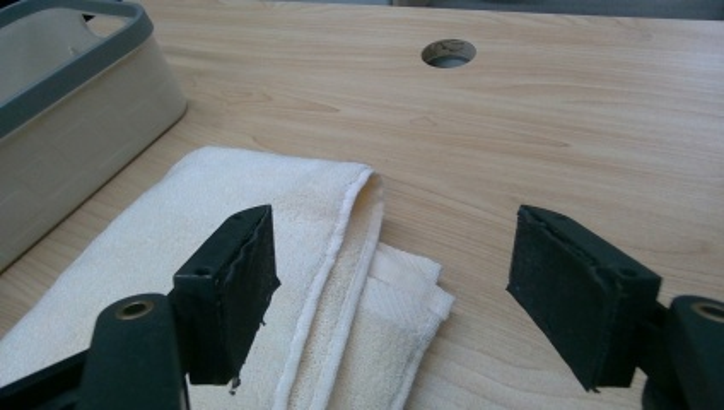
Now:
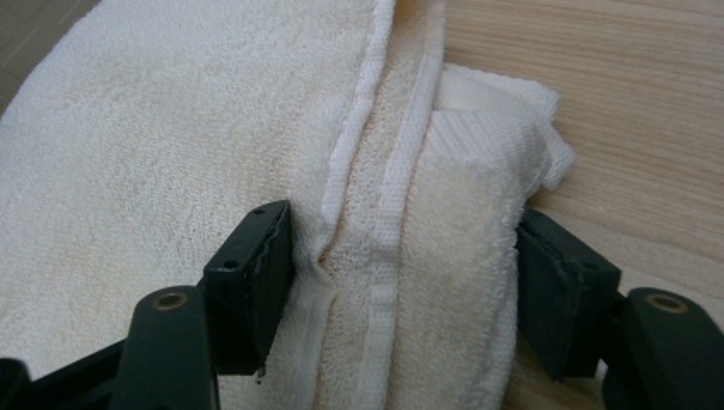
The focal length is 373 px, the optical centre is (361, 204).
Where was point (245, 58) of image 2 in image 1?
hidden
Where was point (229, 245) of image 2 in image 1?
on the gripper
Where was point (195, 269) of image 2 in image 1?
hidden
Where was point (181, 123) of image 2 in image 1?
hidden
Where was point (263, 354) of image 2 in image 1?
on the gripper
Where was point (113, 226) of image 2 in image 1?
hidden
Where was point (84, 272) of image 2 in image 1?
hidden
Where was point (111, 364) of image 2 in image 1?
on the gripper
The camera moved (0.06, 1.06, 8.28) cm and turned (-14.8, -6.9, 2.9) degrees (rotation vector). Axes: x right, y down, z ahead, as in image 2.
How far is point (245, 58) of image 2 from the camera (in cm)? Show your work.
Match in image 1: hidden, so can't triangulate
Depth ~ 10.7 cm
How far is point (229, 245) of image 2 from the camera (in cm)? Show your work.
Match in image 1: it moves with the camera, so can't triangulate
Depth ~ 7.4 cm
